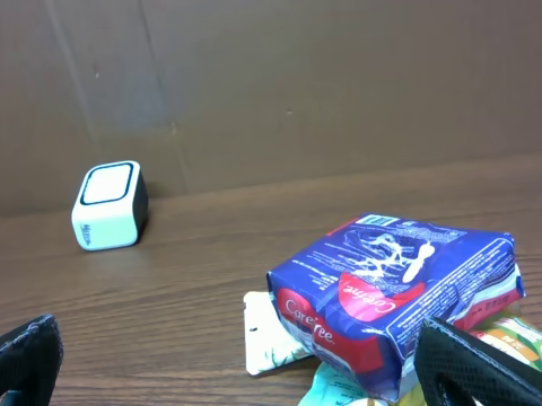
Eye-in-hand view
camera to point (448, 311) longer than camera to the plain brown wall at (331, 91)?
No
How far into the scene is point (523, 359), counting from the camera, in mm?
About 209 mm
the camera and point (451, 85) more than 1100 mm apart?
No
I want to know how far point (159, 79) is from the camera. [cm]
About 57.0 cm
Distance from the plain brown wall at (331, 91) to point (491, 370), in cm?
About 55.0 cm
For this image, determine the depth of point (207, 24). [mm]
About 536 mm
